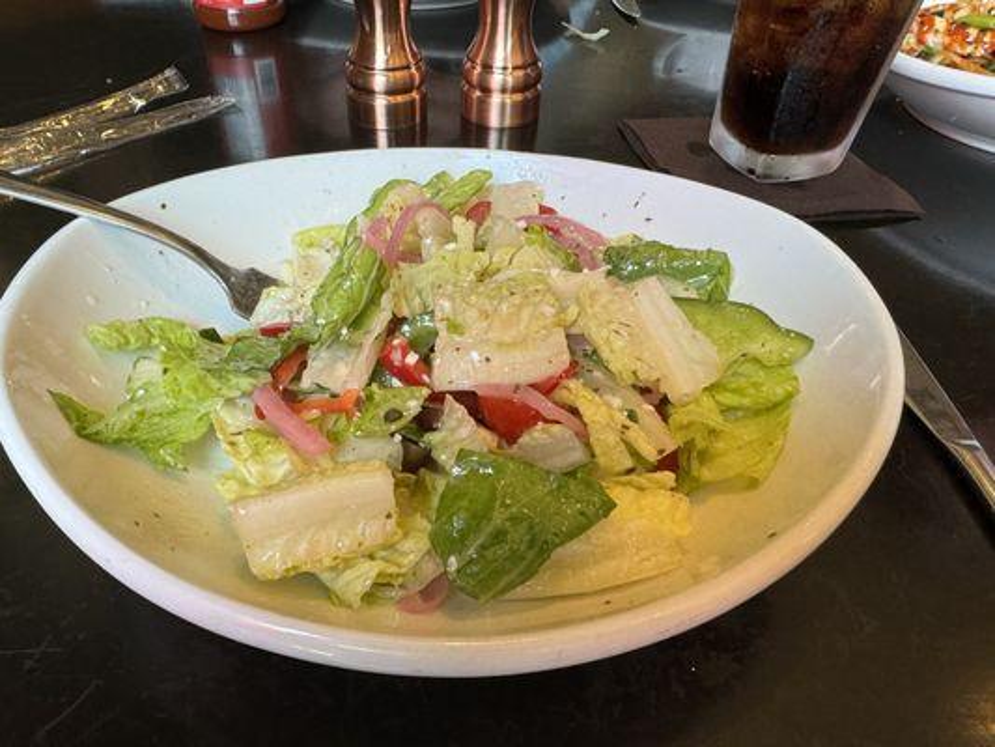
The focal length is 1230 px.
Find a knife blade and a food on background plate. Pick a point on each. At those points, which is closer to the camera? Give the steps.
Knife blade: at (945, 421), depth ~ 40.7 cm
Food on background plate: at (467, 400), depth ~ 36.5 cm
Compare the depths: 36.5 < 40.7
Answer: food on background plate
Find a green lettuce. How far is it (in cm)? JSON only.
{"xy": [170, 385], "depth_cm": 36.6}
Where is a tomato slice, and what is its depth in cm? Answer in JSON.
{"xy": [329, 404], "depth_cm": 36.7}
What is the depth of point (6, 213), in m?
0.509
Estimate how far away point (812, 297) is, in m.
0.407
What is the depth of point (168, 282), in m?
0.419
